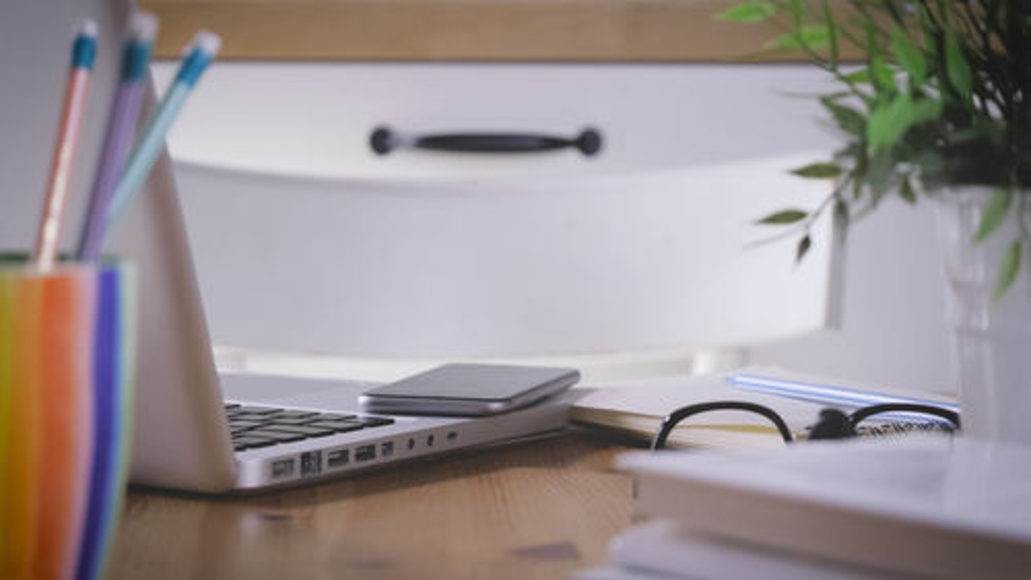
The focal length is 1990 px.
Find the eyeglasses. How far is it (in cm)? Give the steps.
Position in the image: (817, 430)
Edges: (664, 422), (957, 417)
Apparent size = sqrt((957 - 664)^2 + (422 - 417)^2) = 293 px
Real size ≈ 13.9 cm
Depth = focal length * real size / apparent size = 1990 * 13.9 / 293 = 94.4 cm
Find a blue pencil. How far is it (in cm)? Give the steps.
Position in the image: (118, 131)
Edges: (87, 259), (147, 15)
Apparent size = sqrt((147 - 87)^2 + (259 - 15)^2) = 251 px
Real size ≈ 8.7 cm
Depth = focal length * real size / apparent size = 1990 * 8.7 / 251 = 69.0 cm
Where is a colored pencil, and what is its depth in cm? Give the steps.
Position in the image: (67, 145)
Edges: (42, 267), (89, 21)
Apparent size = sqrt((89 - 42)^2 + (267 - 21)^2) = 250 px
Real size ≈ 8.6 cm
Depth = focal length * real size / apparent size = 1990 * 8.6 / 250 = 68.5 cm
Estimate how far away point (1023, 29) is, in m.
0.912
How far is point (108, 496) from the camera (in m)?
0.694
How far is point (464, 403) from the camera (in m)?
1.110
